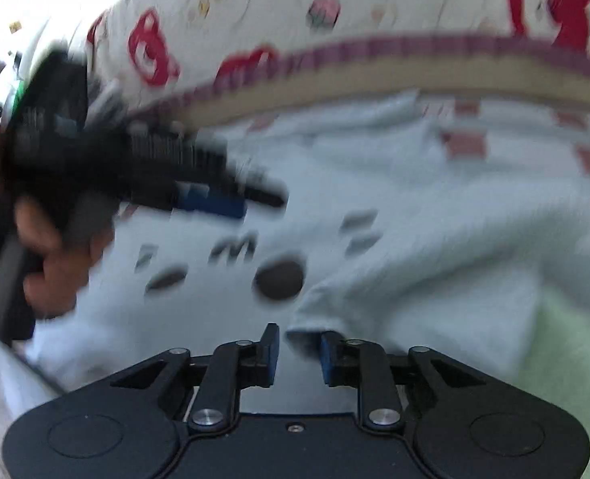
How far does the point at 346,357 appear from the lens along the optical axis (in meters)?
0.09

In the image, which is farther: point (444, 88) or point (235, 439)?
point (444, 88)

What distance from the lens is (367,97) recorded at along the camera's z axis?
1.792 feet

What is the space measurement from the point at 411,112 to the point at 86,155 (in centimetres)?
46.6

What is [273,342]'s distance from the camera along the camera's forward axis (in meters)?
0.10

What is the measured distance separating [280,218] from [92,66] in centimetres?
102.7

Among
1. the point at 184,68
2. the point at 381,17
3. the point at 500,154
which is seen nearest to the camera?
the point at 500,154

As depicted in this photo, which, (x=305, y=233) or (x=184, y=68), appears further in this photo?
(x=184, y=68)

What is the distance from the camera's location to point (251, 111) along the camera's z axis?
70.5 cm

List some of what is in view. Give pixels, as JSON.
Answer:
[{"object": "green cloth", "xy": [573, 366]}, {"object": "sleeve cuff", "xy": [316, 326]}]

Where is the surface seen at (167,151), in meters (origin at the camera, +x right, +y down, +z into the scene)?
(-0.068, -0.048, 0.145)

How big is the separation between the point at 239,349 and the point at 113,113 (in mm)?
798

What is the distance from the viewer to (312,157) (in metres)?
0.43

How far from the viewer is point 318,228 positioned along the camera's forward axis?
308 mm

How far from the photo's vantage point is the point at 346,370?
0.09 meters

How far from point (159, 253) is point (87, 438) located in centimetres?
37.7

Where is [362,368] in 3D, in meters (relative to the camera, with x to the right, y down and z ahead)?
(0.019, 0.036, 0.076)

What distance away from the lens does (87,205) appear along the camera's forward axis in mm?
134
